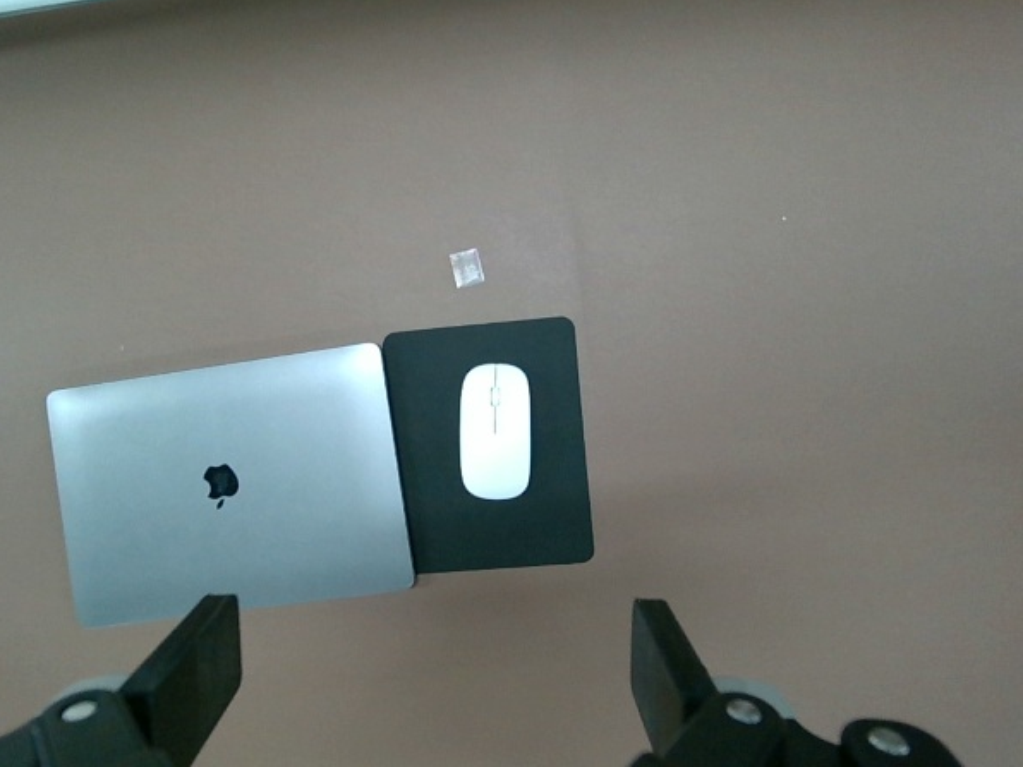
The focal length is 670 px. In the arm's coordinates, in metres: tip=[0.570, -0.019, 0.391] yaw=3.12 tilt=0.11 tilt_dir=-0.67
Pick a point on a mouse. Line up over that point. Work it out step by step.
Mouse: at (495, 407)
Going straight down, the gripper lands at: (508, 425)
Error right in the picture ≈ -0.010 m
Error up in the picture ≈ 0.016 m
Picture right, in the arm's axes = (cos(yaw), sin(yaw)) = (cos(3.12), sin(3.12)) = (-1.000, 0.022)
Picture up, in the arm's axes = (-sin(yaw), cos(yaw)) = (-0.022, -1.000)
Move = error right * picture right + error up * picture up = -0.010 * (-1.000, 0.022) + 0.016 * (-0.022, -1.000) = (0.010, -0.016) m
Goal = tip + move = (0.570, -0.019) + (0.010, -0.016) = (0.580, -0.035) m
Length of the move = sqrt(0.010^2 + (-0.016)^2) = 0.019 m
Lined up to begin with (within 0.02 m)? 0.019 < 0.02, so yes
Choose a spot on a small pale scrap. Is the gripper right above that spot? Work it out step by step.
Small pale scrap: at (464, 261)
Going straight down, the gripper lands at: (508, 425)
Error right in the picture ≈ -0.034 m
Error up in the picture ≈ 0.138 m
Picture right, in the arm's axes = (cos(yaw), sin(yaw)) = (cos(3.12), sin(3.12)) = (-1.000, 0.022)
Picture up, in the arm's axes = (-sin(yaw), cos(yaw)) = (-0.022, -1.000)
Move = error right * picture right + error up * picture up = -0.034 * (-1.000, 0.022) + 0.138 * (-0.022, -1.000) = (0.031, -0.139) m
Goal = tip + move = (0.570, -0.019) + (0.031, -0.139) = (0.601, -0.158) m
Length of the move = sqrt(0.031^2 + (-0.139)^2) = 0.142 m
Lined up (within 0.02 m)? 0.142 >= 0.02, so no
